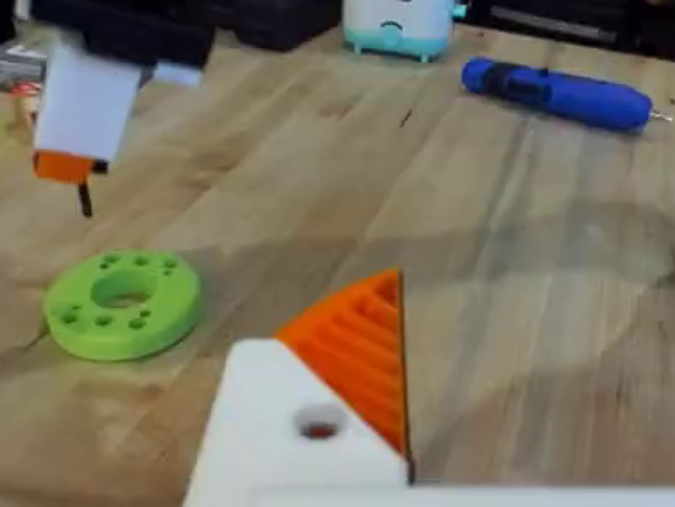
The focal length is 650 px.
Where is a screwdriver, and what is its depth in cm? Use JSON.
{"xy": [600, 103], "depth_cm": 67.3}
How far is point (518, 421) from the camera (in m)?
0.364
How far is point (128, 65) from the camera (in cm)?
25.7
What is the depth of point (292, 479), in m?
0.117
